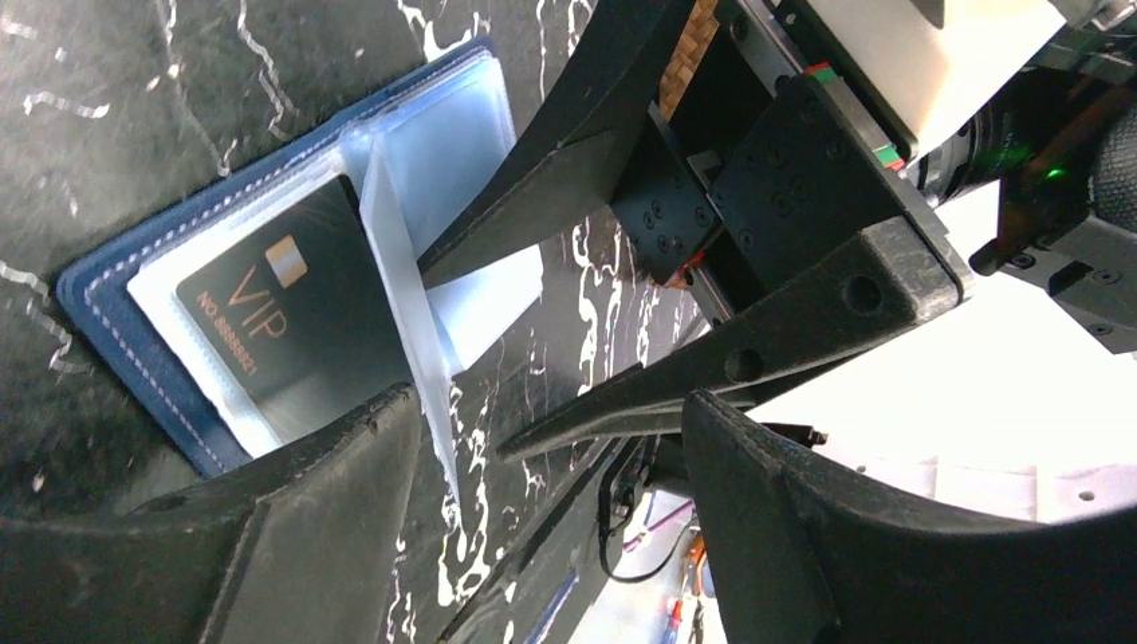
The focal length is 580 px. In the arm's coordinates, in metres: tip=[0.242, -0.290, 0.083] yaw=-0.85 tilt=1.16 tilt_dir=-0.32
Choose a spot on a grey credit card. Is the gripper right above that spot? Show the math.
Grey credit card: pixel (286, 298)
Spot straight below the gripper: (343, 343)
Error right in the image ~ -0.018 m
Error up in the image ~ 0.021 m
Image right, in the arm's axes = (cos(yaw), sin(yaw)) = (cos(-0.85), sin(-0.85)) = (0.660, -0.751)
Image up, in the arm's axes = (-sin(yaw), cos(yaw)) = (0.751, 0.660)
Move = error right * image right + error up * image up = -0.018 * (0.660, -0.751) + 0.021 * (0.751, 0.660) = (0.004, 0.027) m
Goal = tip + move = (0.242, -0.290) + (0.004, 0.027) = (0.246, -0.263) m
Length of the move = sqrt(0.004**2 + 0.027**2) = 0.027 m
Lined up (within 0.02 m)? 0.027 >= 0.02, so no
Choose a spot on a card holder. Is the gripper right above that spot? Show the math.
Card holder: pixel (408, 150)
Spot straight below the gripper: (343, 343)
Error right in the image ~ 0.033 m
Error up in the image ~ 0.055 m
Image right, in the arm's axes = (cos(yaw), sin(yaw)) = (cos(-0.85), sin(-0.85)) = (0.660, -0.751)
Image up, in the arm's axes = (-sin(yaw), cos(yaw)) = (0.751, 0.660)
Move = error right * image right + error up * image up = 0.033 * (0.660, -0.751) + 0.055 * (0.751, 0.660) = (0.063, 0.012) m
Goal = tip + move = (0.242, -0.290) + (0.063, 0.012) = (0.305, -0.278) m
Length of the move = sqrt(0.063**2 + 0.012**2) = 0.064 m
Lined up (within 0.02 m)? 0.064 >= 0.02, so no
